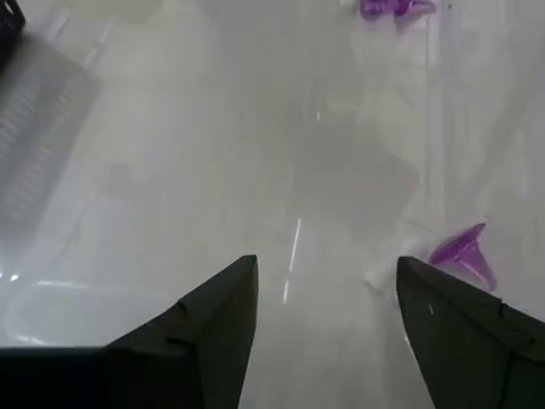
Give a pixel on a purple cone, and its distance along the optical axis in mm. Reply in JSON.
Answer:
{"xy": [462, 252], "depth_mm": 130}

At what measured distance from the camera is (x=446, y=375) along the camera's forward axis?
0.075 meters

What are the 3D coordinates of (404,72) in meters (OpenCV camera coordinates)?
(0.065, -0.065, 0.177)

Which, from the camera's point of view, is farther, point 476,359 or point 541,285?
point 541,285

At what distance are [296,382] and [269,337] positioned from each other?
17 millimetres

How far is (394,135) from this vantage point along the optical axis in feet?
0.526

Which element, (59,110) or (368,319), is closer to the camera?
(368,319)

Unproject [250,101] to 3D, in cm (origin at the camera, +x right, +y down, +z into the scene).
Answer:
(-1.1, -5.2, 18.6)

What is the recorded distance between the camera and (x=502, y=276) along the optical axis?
12.3cm

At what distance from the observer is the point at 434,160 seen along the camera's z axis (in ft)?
0.494

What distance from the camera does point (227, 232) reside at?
0.152 m

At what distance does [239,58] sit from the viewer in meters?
0.203

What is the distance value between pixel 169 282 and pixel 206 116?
85mm

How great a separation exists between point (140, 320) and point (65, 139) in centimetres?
11.2

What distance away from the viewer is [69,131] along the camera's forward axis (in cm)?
19.9

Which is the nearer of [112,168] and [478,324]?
[478,324]

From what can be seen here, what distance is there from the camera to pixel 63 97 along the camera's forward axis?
21.3 cm
